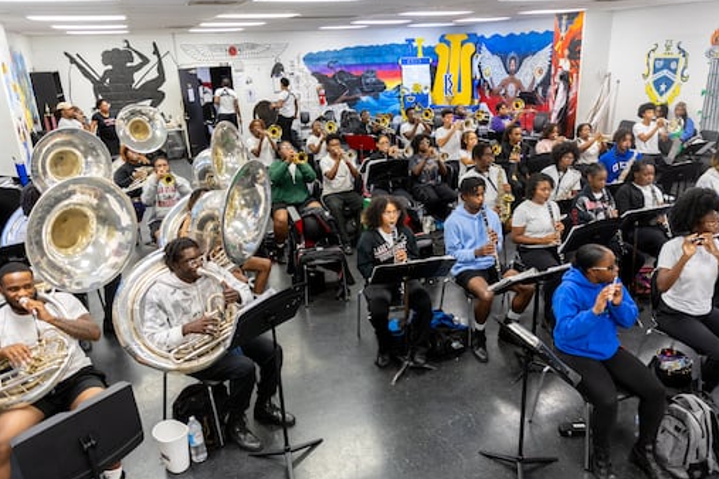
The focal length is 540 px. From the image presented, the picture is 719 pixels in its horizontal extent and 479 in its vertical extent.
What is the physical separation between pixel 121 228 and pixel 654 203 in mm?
4975

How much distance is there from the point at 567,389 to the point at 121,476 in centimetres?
318

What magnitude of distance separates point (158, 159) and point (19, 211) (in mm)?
1539

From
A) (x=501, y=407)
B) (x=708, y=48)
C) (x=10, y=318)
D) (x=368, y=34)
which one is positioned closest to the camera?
(x=10, y=318)

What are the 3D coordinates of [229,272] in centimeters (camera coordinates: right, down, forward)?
(-89, 23, 371)

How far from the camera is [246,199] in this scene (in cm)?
412

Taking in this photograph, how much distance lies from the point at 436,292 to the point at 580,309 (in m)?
2.65

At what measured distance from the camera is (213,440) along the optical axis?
143 inches

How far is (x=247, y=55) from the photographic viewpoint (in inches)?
586

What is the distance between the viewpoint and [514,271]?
4.65m

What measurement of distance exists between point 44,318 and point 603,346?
3271 mm

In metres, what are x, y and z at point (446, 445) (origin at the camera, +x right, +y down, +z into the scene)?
(0.58, 1.39, 3.61)

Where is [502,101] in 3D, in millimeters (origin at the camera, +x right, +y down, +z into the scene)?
(4190, -4040, 15674)

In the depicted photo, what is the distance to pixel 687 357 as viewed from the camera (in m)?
3.96

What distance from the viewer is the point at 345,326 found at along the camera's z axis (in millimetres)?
5306

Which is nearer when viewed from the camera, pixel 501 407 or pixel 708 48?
pixel 501 407

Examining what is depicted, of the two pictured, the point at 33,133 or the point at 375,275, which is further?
the point at 33,133

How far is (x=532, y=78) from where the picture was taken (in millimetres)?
14431

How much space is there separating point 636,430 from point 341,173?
14.7ft

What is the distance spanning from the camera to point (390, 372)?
4.49m

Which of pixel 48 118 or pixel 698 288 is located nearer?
pixel 698 288

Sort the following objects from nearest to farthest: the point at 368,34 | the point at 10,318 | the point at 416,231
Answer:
the point at 10,318 < the point at 416,231 < the point at 368,34

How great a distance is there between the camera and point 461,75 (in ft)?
55.9
